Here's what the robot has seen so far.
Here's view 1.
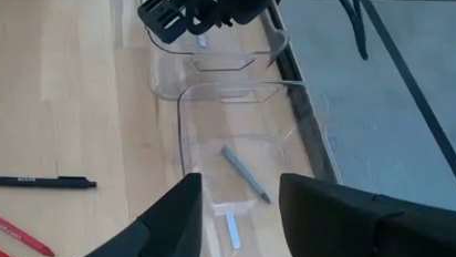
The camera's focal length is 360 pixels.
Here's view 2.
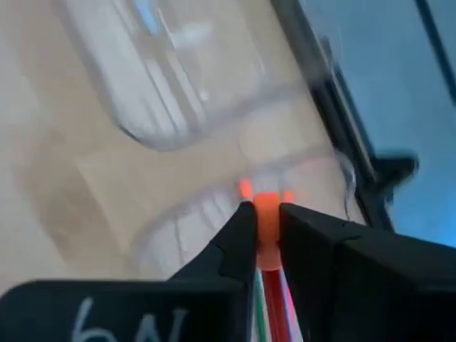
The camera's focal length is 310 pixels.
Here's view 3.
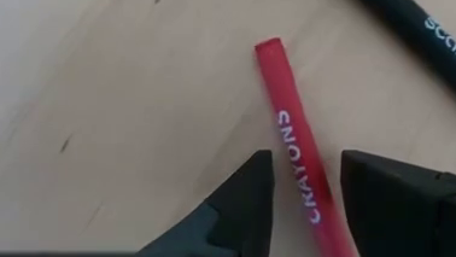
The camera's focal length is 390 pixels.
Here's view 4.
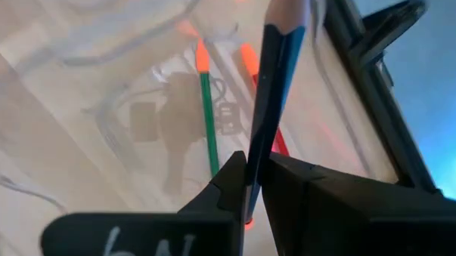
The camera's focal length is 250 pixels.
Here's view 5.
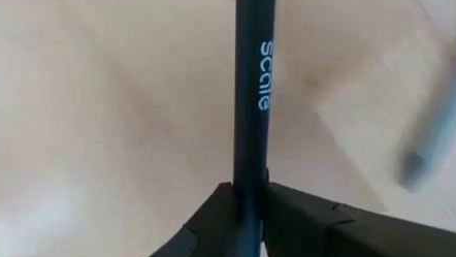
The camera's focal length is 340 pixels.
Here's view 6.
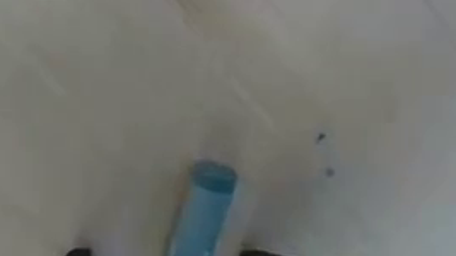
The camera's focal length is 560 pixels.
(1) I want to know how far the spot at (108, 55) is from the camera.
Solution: 10 cm
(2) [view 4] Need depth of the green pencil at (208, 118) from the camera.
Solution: 23 cm
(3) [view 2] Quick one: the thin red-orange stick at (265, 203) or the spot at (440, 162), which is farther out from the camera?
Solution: The spot at (440, 162)
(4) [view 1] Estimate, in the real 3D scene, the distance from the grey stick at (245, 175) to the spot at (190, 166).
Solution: 7 cm
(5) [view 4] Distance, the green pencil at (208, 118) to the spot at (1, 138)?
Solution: 17 cm
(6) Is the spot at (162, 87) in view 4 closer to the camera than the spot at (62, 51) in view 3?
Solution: No
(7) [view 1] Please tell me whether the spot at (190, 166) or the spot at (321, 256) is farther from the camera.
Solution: The spot at (190, 166)
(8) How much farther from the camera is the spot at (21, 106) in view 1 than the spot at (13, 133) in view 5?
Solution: 28 cm
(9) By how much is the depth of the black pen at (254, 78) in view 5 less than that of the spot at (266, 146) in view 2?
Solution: 24 cm
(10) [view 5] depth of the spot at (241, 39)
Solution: 9 cm
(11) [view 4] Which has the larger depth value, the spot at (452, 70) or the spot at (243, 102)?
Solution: The spot at (452, 70)
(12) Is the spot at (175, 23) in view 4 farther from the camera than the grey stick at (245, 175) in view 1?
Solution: No
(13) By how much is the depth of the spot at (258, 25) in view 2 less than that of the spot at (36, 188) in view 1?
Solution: 5 cm
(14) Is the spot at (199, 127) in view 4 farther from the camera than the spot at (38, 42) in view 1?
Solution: No
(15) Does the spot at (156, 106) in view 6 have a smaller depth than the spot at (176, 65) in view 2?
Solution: Yes
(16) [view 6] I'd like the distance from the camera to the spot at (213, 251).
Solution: 11 cm
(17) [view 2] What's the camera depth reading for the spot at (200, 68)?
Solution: 31 cm
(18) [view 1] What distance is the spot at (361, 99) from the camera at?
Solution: 184 cm
